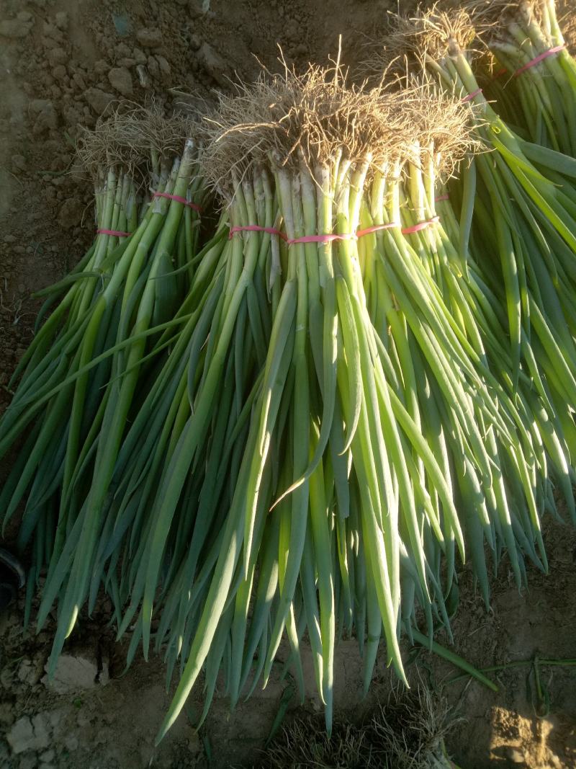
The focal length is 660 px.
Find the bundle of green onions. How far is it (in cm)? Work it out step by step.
Location: (320, 401)
Endpoints: (264, 677), (366, 91)
Size in pixels = √((366 − 264)² + (677 − 91)²) = 595 px
Physical size ≈ 53.0 cm
Depth = focal length × physical size ÷ size in pixels = 660 × 53.0 ÷ 595 = 58.8 cm
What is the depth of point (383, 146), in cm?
63.1
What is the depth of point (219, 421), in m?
0.593
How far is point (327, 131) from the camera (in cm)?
62.4
